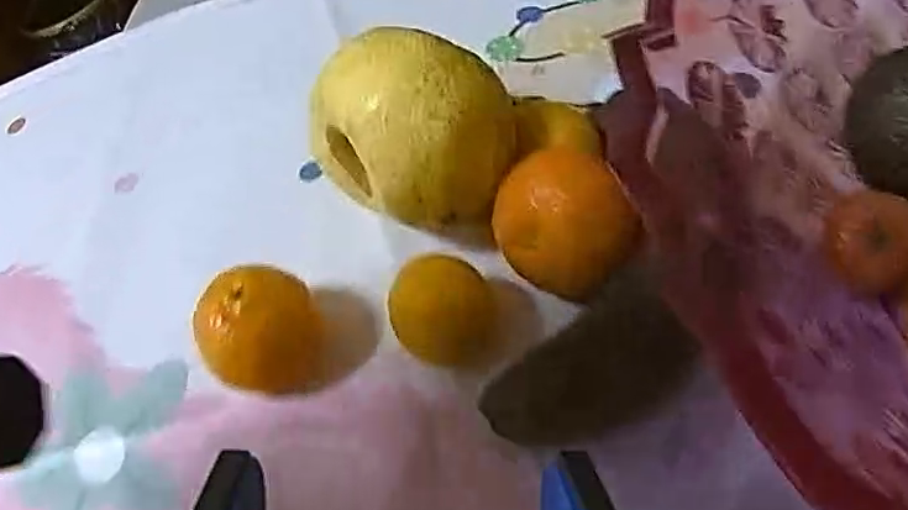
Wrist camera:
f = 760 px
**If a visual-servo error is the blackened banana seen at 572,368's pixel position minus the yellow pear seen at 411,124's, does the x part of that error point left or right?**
right

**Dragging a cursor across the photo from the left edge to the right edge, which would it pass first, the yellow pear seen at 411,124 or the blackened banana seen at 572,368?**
the yellow pear

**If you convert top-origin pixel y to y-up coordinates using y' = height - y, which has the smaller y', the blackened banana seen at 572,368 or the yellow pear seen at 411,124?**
the blackened banana

